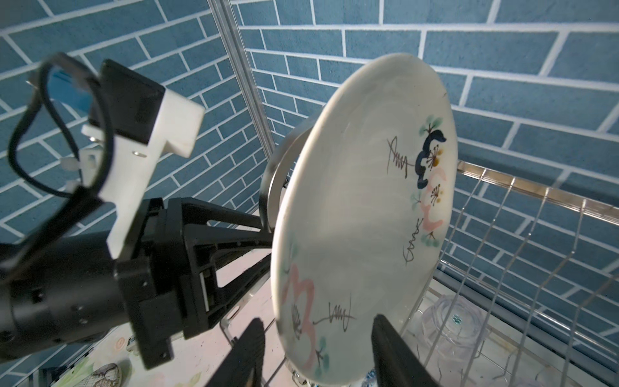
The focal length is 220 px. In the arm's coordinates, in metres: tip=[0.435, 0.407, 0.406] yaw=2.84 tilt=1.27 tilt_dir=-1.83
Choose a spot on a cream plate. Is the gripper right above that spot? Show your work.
Cream plate: at (359, 188)
Where the gripper would land: (323, 354)
Error right in the image: about 0.031 m
Error up in the image: about 0.067 m
Image right, in the arm's axes = (cos(yaw), sin(yaw)) = (cos(2.84), sin(2.84)) = (-0.955, 0.297)
Image up, in the arm's axes = (-sin(yaw), cos(yaw)) = (-0.297, -0.955)
Move = error right * image right + error up * image up = 0.031 * (-0.955, 0.297) + 0.067 * (-0.297, -0.955) = (-0.050, -0.055) m
New position = tip + move = (0.435, 0.407) + (-0.050, -0.055) = (0.385, 0.352) m
Length of the move = sqrt((-0.050)^2 + (-0.055)^2) = 0.074 m
Lined up (within 0.02 m)? 0.074 >= 0.02, so no
